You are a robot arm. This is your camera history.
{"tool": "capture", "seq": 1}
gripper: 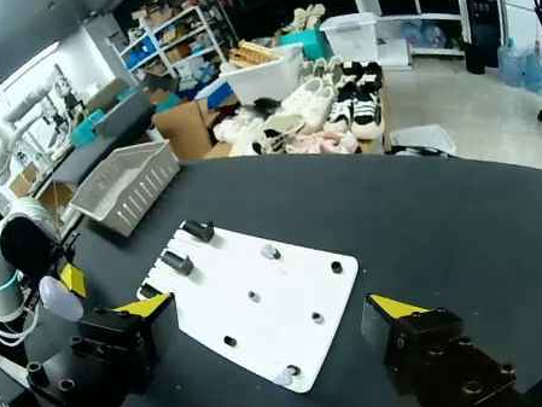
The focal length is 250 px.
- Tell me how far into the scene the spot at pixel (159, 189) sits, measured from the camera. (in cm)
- 55.0 centimetres
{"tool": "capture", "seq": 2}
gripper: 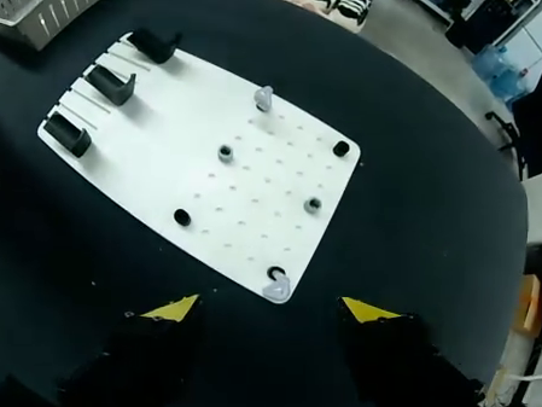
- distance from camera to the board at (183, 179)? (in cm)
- 19.2 centimetres
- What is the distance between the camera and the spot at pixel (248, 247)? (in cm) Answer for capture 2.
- 18.9 centimetres
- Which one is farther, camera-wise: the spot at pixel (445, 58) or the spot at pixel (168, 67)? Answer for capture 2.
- The spot at pixel (445, 58)
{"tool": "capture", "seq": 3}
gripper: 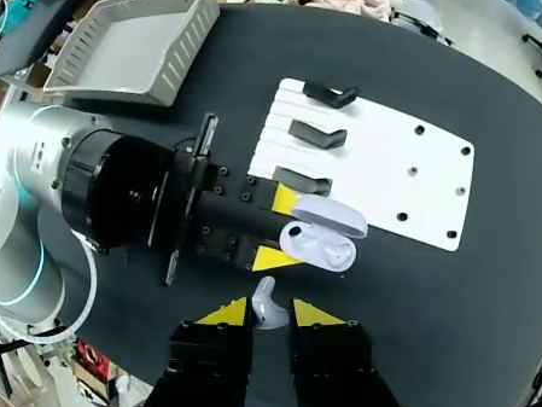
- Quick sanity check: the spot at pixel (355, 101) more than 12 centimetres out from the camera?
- Yes
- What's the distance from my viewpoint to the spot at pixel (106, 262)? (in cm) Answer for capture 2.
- 17.4 centimetres
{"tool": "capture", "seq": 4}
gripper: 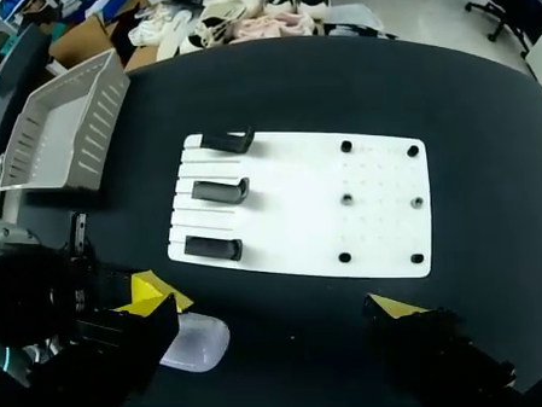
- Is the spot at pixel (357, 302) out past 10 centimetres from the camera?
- Yes
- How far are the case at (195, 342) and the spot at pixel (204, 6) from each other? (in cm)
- 93.6 centimetres
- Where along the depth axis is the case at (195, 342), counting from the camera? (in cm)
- 11.2 centimetres
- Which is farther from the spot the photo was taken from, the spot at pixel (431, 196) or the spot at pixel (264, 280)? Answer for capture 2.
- The spot at pixel (431, 196)
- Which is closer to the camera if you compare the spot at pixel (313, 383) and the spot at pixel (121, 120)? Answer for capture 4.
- The spot at pixel (313, 383)
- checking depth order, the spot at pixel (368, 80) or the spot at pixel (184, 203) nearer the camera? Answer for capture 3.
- The spot at pixel (184, 203)
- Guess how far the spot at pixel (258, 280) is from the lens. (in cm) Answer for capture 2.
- 18.4 centimetres
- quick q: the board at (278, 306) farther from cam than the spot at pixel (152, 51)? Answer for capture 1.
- No
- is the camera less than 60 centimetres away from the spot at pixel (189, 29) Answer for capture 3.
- Yes
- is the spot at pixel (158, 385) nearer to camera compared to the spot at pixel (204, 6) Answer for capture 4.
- Yes
